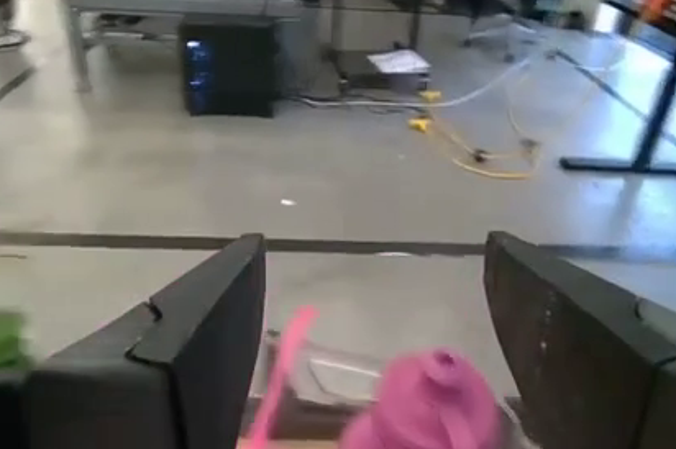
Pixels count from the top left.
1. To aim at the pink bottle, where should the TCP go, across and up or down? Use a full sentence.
To line the gripper up with the pink bottle, it should move 3.0 centimeters right and 11.8 centimeters down.
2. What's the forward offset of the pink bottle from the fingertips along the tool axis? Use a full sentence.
The forward distance from the fingertips along the gripper's pointing direction to the pink bottle is 6.8 centimeters.
